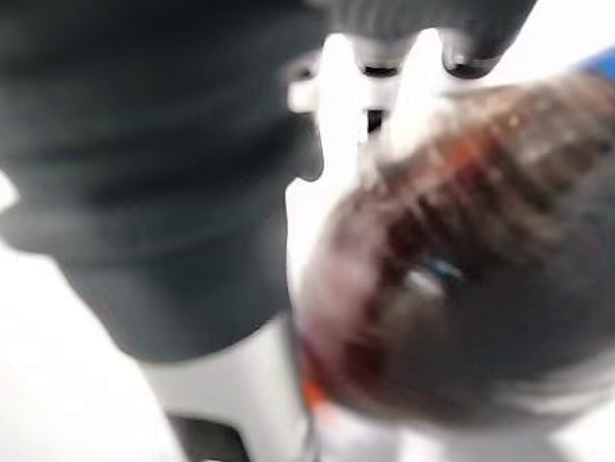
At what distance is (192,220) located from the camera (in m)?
0.061

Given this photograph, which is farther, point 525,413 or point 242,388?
point 525,413

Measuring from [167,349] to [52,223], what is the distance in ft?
0.085

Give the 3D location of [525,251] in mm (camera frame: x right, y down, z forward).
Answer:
(40, 4, 82)

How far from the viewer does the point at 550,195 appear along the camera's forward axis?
0.081 metres

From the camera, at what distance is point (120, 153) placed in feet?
0.163

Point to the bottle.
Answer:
(539, 251)

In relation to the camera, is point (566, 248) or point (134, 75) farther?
point (566, 248)

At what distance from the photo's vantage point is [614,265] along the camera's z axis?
8.4cm

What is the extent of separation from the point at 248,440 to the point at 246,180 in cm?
4.6

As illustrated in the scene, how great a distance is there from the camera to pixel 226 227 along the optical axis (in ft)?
0.222

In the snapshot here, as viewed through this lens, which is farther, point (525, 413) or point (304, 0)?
point (525, 413)

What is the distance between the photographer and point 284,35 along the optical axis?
57mm

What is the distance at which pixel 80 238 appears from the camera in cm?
6.3

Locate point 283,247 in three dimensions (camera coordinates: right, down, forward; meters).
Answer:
(-0.004, 0.003, 0.073)

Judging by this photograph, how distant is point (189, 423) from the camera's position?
7.6 cm

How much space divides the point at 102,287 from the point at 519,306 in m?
0.076

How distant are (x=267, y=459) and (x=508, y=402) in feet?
0.215
